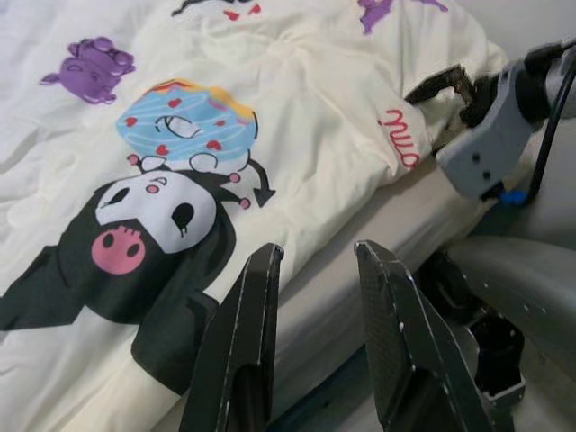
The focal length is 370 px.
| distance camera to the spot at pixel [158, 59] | 434 mm. |
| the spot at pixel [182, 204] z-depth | 309 mm. |
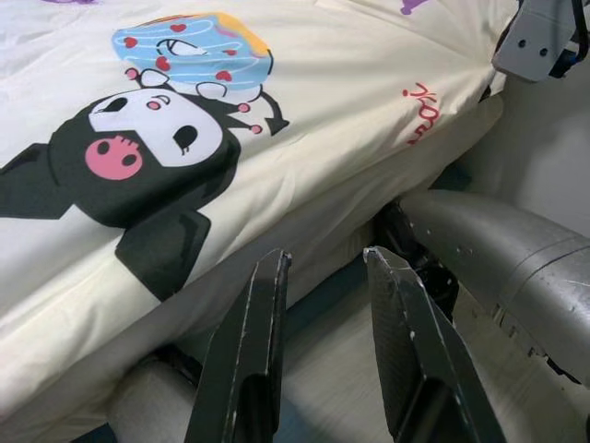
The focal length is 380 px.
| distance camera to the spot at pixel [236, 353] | 71 mm. |
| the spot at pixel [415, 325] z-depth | 76 mm. |
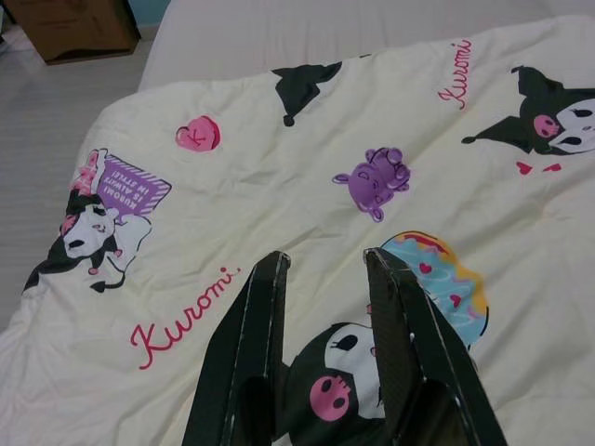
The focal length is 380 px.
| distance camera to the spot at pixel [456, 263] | 421 mm. |
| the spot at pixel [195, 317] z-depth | 421 mm. |
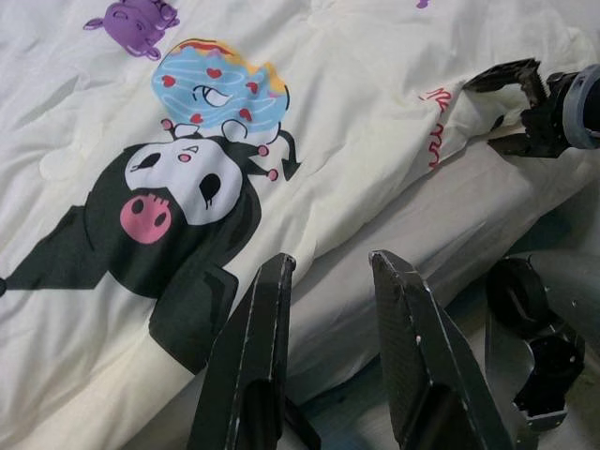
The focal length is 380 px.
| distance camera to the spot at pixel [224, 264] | 288 mm. |
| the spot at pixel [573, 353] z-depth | 403 mm. |
